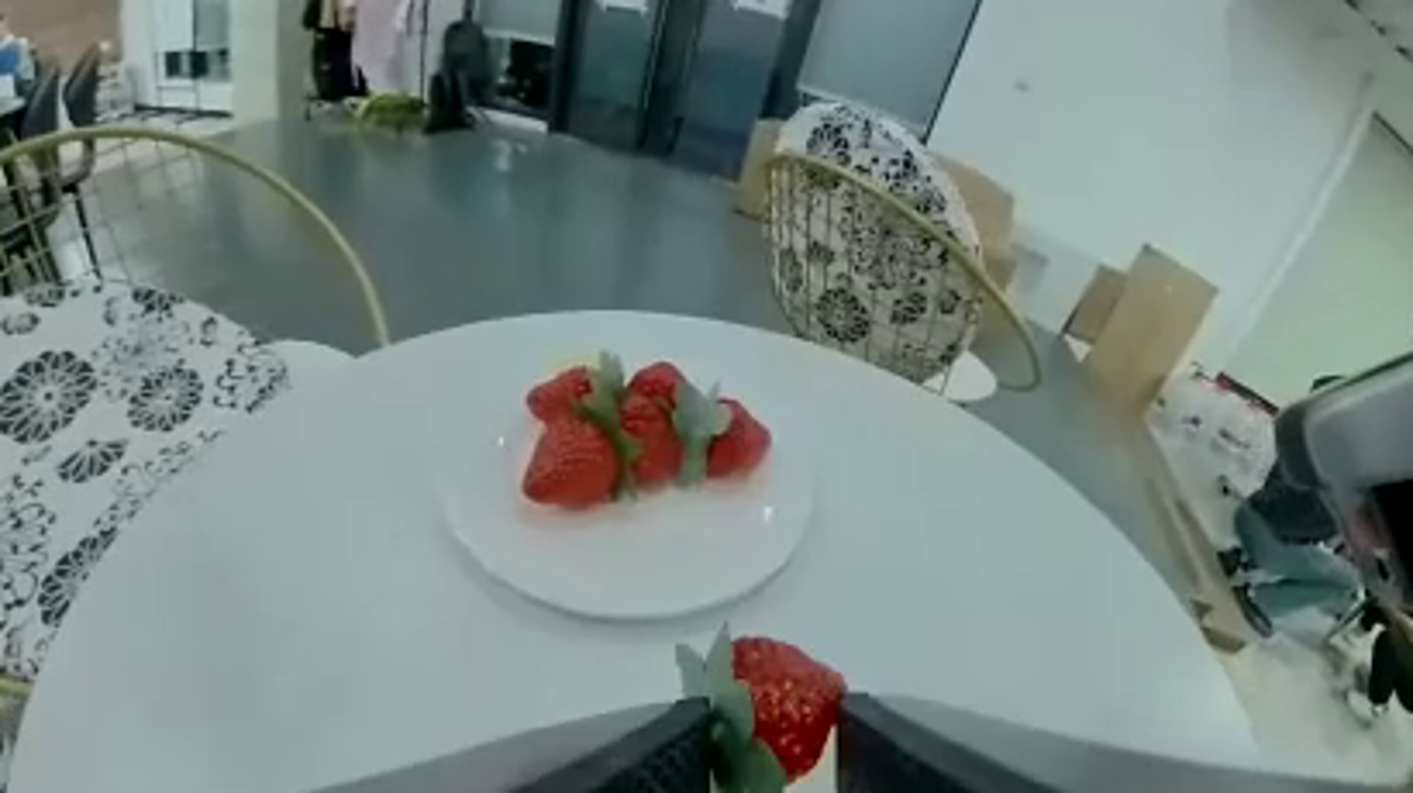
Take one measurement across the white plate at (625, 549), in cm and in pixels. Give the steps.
Real span ≈ 13.2 cm
Edge pixels: (442, 511), (799, 545)
Span in the image = √((799 - 442)² + (545 - 511)²) = 359 px
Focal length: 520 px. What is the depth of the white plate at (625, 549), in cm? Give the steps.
Depth = focal length · real span / span in the image = 520 · 13.2 / 359 = 19.1 cm
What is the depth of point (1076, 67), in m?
2.21
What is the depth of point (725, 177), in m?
3.41
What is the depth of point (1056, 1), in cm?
205.4
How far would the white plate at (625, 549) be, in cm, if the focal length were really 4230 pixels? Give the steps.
Depth = focal length · real span / span in the image = 4230 · 13.2 / 359 = 155.5 cm
